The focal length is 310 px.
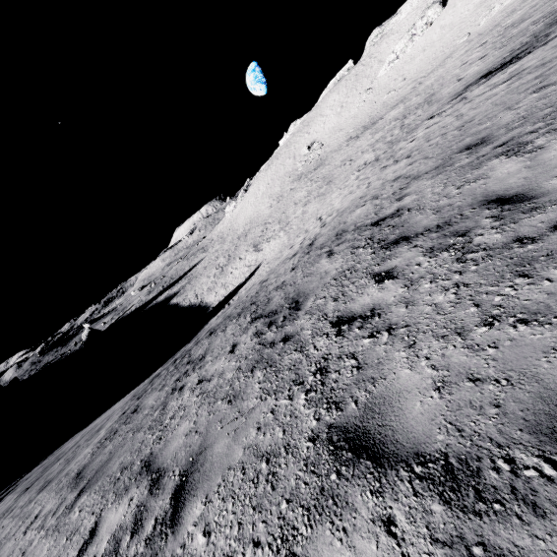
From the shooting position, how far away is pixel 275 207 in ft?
186

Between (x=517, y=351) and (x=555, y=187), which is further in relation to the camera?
(x=555, y=187)

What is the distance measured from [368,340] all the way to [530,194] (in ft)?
9.66

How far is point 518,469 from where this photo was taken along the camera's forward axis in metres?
1.90

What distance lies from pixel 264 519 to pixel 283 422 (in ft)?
3.48

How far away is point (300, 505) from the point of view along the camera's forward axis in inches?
104

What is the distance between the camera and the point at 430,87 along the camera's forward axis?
111 feet

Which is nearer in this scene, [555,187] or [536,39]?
[555,187]

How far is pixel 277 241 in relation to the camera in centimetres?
3830

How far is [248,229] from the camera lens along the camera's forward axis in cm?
6115

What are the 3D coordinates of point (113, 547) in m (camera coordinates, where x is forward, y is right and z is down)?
(3.92, -2.06, 3.34)

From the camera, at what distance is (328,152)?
184 ft

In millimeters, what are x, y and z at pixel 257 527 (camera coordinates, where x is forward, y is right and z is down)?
(2740, -186, 2127)

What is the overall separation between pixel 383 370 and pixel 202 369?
604 centimetres

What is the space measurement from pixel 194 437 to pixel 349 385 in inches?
113

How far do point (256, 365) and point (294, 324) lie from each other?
109cm

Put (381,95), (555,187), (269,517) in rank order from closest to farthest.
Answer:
(269,517)
(555,187)
(381,95)

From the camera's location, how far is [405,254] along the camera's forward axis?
526 centimetres

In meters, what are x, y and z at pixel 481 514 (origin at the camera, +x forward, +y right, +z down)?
(1.84, 1.13, 1.31)

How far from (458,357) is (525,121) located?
662 cm

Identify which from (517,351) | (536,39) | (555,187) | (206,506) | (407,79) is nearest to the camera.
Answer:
(517,351)

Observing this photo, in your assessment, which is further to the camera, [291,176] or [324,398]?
[291,176]

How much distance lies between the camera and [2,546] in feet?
22.8
